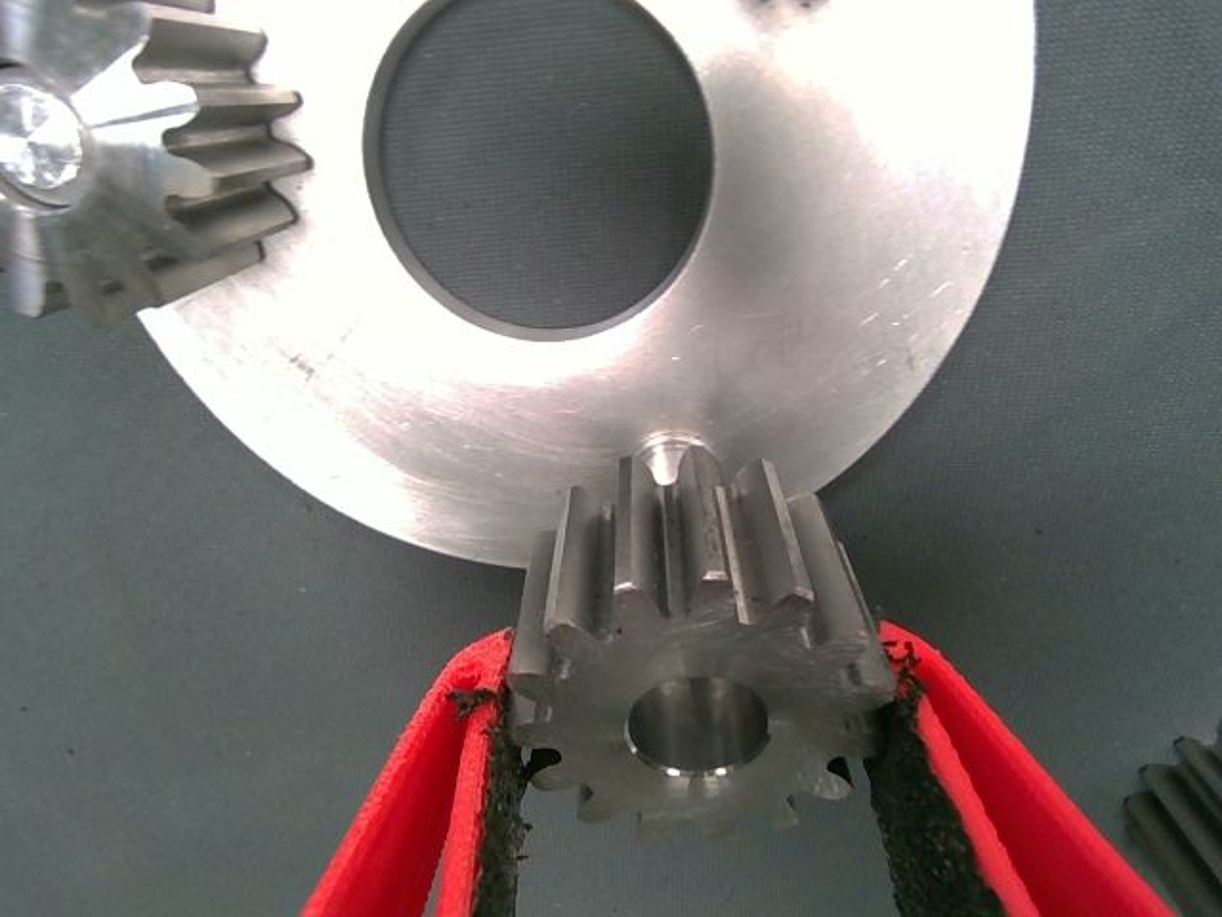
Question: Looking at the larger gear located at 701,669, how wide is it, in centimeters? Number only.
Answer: 3.7

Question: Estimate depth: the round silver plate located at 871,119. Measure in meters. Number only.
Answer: 0.101

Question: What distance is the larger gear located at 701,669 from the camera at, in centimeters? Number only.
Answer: 7.5

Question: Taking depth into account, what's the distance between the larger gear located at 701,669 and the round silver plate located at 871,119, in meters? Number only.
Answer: 0.077

